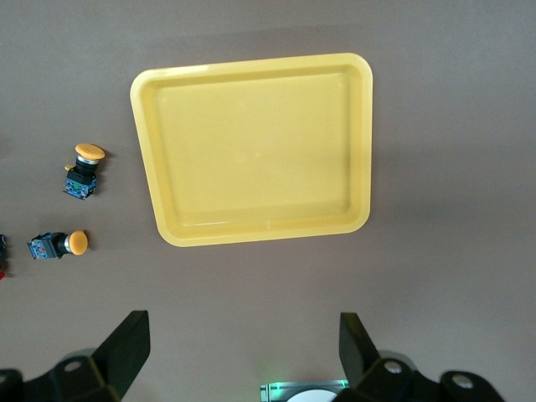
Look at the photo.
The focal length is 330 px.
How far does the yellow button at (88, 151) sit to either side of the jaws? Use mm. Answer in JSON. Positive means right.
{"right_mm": -251}
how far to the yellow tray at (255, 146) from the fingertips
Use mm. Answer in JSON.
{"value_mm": 361}
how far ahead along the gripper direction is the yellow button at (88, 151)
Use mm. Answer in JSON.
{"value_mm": 321}
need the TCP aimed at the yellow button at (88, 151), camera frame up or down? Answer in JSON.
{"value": "up"}
